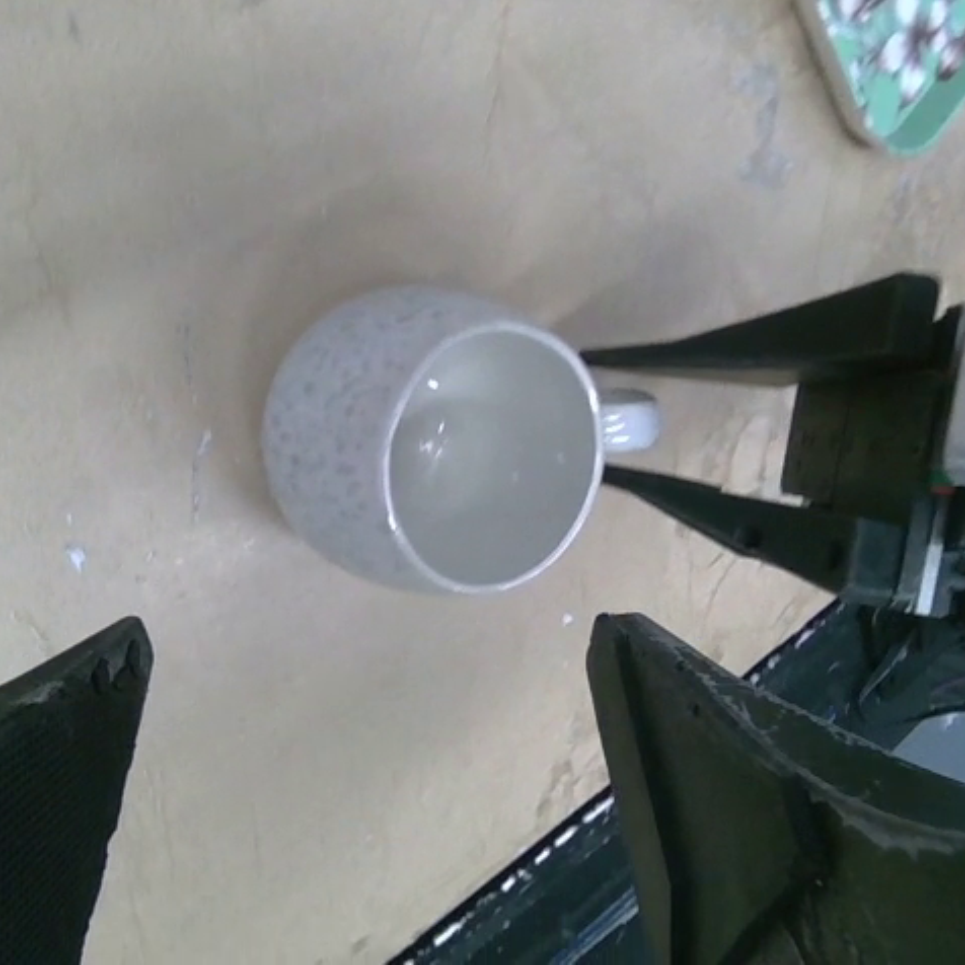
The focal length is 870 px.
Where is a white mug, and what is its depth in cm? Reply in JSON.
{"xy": [447, 426], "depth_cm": 30.5}
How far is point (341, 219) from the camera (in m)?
0.299
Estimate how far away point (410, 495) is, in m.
0.308
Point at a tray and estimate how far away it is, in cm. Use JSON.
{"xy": [905, 43], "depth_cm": 43.2}
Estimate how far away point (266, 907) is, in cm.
33.6
